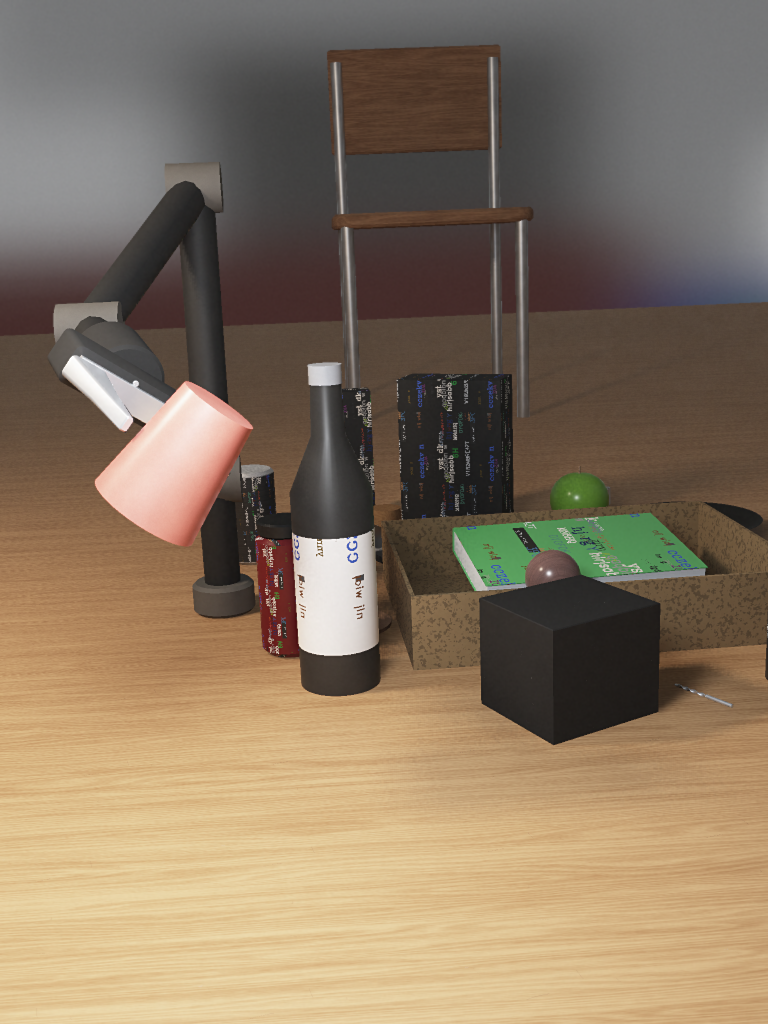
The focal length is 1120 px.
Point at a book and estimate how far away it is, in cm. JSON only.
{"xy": [581, 538], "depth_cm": 126.4}
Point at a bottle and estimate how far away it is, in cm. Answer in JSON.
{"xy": [334, 551], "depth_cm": 99.7}
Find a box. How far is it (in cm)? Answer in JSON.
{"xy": [455, 444], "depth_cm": 150.9}
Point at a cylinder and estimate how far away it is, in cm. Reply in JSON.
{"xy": [386, 513], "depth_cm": 160.6}
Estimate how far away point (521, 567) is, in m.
1.193
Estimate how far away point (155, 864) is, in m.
0.763
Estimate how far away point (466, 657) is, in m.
1.086
